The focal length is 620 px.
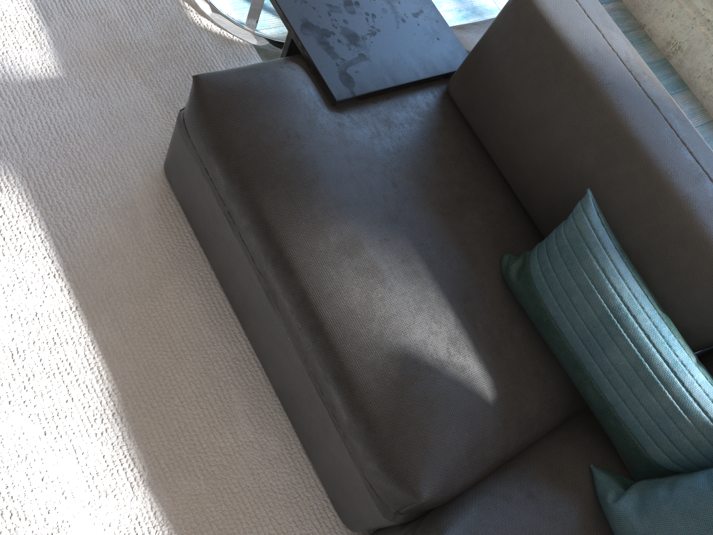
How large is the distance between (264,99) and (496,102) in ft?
1.62

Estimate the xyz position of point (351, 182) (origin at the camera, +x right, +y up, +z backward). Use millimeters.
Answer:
(-9, 171, -1249)

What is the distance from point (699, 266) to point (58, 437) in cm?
126

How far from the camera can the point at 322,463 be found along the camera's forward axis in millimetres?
1300

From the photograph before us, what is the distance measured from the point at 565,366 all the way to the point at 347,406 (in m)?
0.43

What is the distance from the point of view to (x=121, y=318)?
136cm

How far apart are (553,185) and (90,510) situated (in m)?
1.12

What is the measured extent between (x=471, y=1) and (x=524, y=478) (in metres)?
1.78

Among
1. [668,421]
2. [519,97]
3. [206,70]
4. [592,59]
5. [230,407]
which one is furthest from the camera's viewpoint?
[206,70]

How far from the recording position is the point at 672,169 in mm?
1136

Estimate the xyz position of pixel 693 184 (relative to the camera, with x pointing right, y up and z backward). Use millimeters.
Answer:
(618, 153, -1133)

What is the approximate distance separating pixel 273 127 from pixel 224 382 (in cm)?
57

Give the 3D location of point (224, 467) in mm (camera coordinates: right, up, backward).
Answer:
(-279, -421, -1304)

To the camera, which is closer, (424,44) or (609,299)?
(609,299)

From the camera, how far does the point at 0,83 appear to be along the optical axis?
150 centimetres

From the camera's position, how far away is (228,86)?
127cm

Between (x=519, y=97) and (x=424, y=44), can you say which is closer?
(x=519, y=97)

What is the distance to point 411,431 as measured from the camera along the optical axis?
1.10 meters

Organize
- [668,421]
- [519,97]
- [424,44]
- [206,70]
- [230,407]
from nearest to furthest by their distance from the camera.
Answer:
[668,421], [519,97], [230,407], [424,44], [206,70]

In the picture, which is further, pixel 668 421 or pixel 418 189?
pixel 418 189

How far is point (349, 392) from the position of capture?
1.12 metres

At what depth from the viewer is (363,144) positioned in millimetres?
1307

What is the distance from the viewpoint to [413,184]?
130cm
